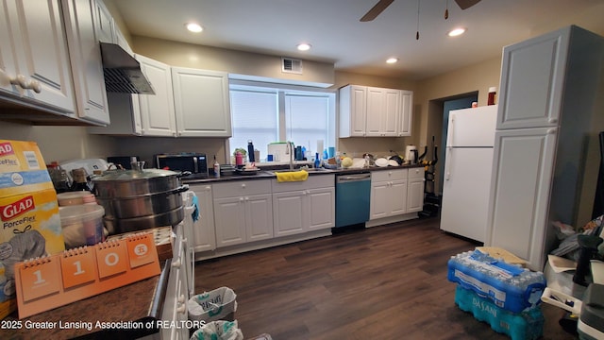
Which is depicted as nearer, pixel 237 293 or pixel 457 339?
pixel 457 339

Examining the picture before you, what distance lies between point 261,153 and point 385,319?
2580 millimetres

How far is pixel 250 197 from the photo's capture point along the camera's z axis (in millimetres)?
2615

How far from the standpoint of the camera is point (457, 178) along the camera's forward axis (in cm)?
297

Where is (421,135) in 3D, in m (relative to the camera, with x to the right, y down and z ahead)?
(2.41, -0.70, 4.39)

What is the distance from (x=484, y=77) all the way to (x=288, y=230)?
3713 mm

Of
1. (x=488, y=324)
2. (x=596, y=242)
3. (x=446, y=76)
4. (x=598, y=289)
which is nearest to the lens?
(x=598, y=289)

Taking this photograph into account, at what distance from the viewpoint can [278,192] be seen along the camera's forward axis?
9.00ft

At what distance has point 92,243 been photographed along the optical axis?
2.52ft

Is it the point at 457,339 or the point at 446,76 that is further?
the point at 446,76

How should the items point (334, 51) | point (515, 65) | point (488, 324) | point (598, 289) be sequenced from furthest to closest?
point (334, 51)
point (515, 65)
point (488, 324)
point (598, 289)

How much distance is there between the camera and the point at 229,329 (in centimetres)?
119

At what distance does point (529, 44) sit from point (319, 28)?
1.86m

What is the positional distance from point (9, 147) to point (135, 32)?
249 cm

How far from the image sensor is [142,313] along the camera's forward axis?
0.51 m

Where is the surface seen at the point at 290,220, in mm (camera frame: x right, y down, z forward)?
(-153, 656, 2828)

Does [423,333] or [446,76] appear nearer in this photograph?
[423,333]

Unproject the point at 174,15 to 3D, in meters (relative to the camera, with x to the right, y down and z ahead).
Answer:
(-1.22, -1.47, 2.07)

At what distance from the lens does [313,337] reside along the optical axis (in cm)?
150

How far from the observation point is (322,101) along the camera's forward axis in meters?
3.78

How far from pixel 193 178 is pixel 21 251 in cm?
196

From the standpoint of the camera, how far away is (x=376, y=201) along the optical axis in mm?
3361

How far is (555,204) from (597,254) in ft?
1.74
